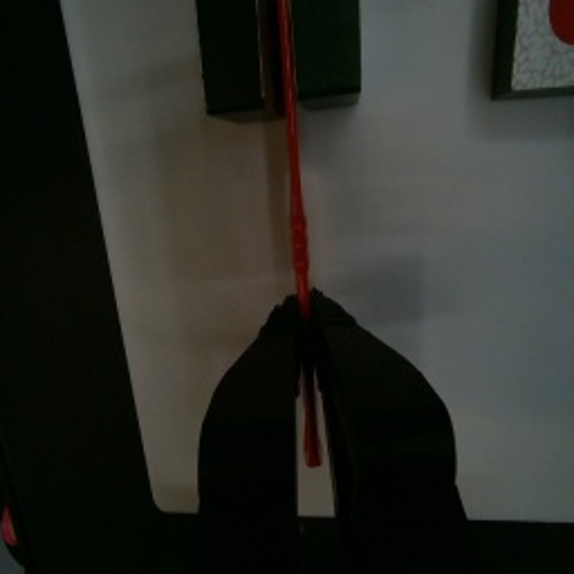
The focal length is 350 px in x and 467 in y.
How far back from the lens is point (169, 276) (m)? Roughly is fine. 0.17
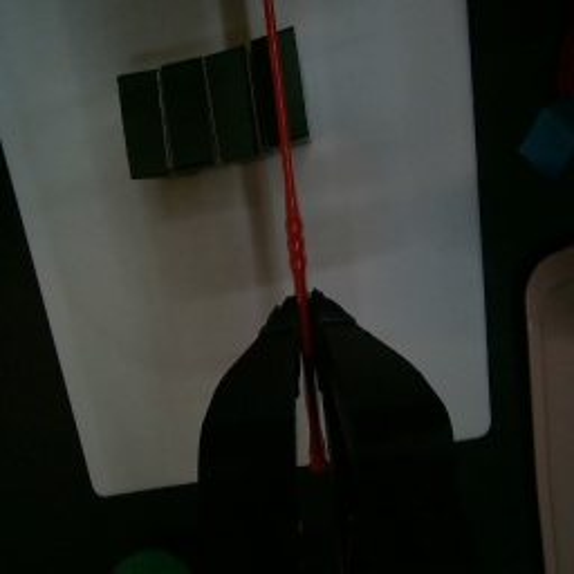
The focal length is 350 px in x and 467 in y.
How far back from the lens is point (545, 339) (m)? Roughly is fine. 0.21
